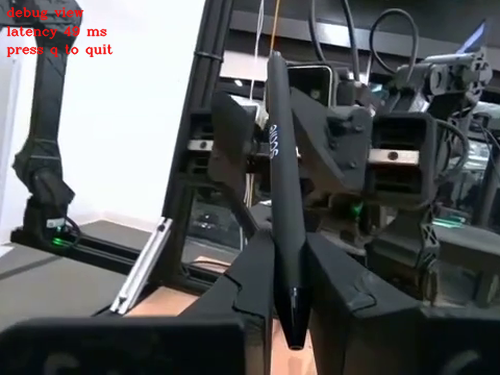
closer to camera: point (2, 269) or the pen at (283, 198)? pen at (283, 198)
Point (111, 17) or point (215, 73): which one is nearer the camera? point (215, 73)
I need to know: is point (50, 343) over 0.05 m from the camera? no
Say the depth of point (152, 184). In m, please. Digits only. 2.70
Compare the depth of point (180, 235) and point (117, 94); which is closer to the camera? point (180, 235)
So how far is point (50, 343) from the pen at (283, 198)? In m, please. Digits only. 0.08
